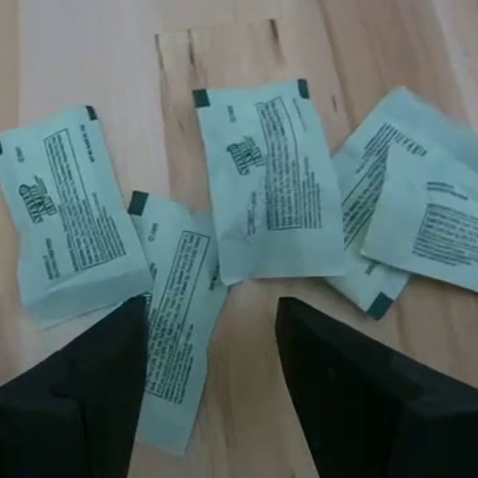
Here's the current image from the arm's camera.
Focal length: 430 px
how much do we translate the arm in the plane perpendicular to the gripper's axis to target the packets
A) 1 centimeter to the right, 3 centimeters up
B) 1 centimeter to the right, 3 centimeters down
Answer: A)
